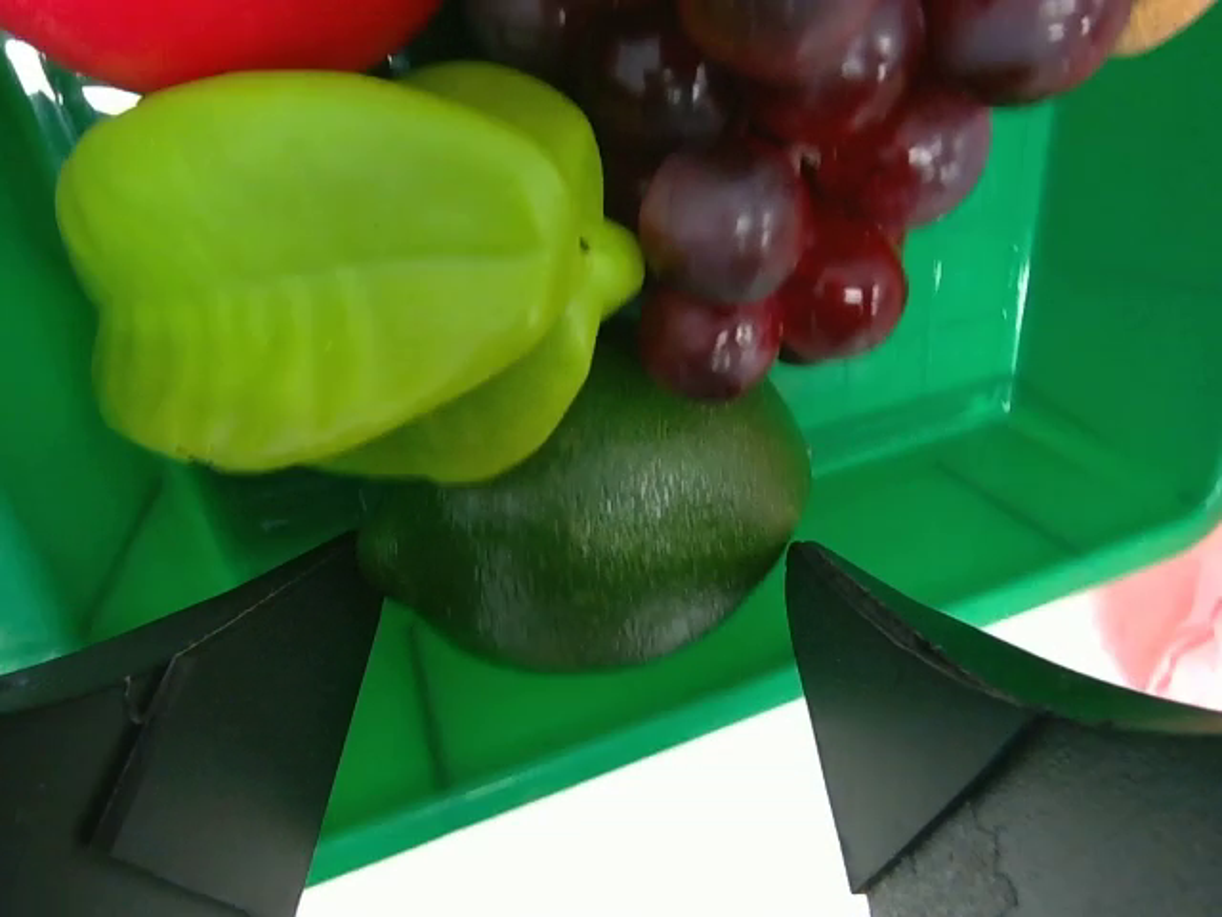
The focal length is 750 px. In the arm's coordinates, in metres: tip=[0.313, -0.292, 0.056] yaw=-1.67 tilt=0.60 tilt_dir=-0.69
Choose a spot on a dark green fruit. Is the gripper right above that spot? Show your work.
Dark green fruit: at (592, 533)
Spot straight below the gripper: (581, 553)
Error right in the picture ≈ -0.008 m
Error up in the picture ≈ 0.020 m
Picture right, in the arm's axes = (cos(yaw), sin(yaw)) = (cos(-1.67), sin(-1.67)) = (-0.099, -0.995)
Picture up, in the arm's axes = (-sin(yaw), cos(yaw)) = (0.995, -0.099)
Move = error right × picture right + error up × picture up = -0.008 × (-0.099, -0.995) + 0.020 × (0.995, -0.099) = (0.021, 0.006) m
New position = tip + move = (0.313, -0.292) + (0.021, 0.006) = (0.334, -0.286) m
Length of the move = √(0.021² + 0.006²) = 0.022 m
Lined up (within 0.02 m)? 0.022 ≥ 0.02, so no
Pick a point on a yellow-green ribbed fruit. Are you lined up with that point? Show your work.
Yellow-green ribbed fruit: at (344, 268)
Spot straight below the gripper: (581, 553)
Error right in the picture ≈ -0.039 m
Error up in the picture ≈ 0.062 m
Picture right, in the arm's axes = (cos(yaw), sin(yaw)) = (cos(-1.67), sin(-1.67)) = (-0.099, -0.995)
Picture up, in the arm's axes = (-sin(yaw), cos(yaw)) = (0.995, -0.099)
Move = error right × picture right + error up × picture up = -0.039 × (-0.099, -0.995) + 0.062 × (0.995, -0.099) = (0.066, 0.033) m
New position = tip + move = (0.313, -0.292) + (0.066, 0.033) = (0.379, -0.259) m
Length of the move = √(0.066² + 0.033²) = 0.074 m
Lined up (within 0.02 m)? 0.074 ≥ 0.02, so no
